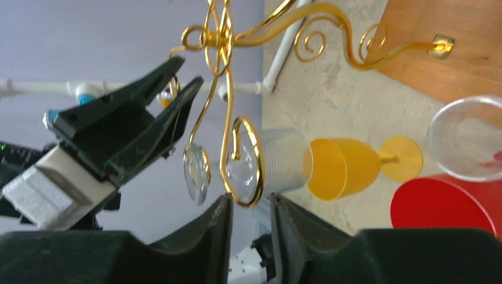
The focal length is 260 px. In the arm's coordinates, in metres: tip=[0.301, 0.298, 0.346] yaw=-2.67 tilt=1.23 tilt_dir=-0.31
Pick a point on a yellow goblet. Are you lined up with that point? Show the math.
Yellow goblet: at (349, 164)
Going straight down, the gripper lands at: (501, 157)
Offset right in the image ≈ -0.087 m
Offset up in the image ≈ -0.010 m
Image right, in the arm's axes = (cos(yaw), sin(yaw)) = (cos(-2.67), sin(-2.67)) = (-0.891, -0.454)
Image up, in the arm's axes = (-sin(yaw), cos(yaw)) = (0.454, -0.891)
Move = offset right × image right + offset up × image up = -0.087 × (-0.891, -0.454) + (-0.010) × (0.454, -0.891) = (0.073, 0.048) m
New position = tip + move = (0.301, 0.298) + (0.073, 0.048) = (0.374, 0.346) m
Distance to move = √(0.073² + 0.048²) = 0.087 m
Lined up (within 0.02 m)? 0.087 ≥ 0.02, so no
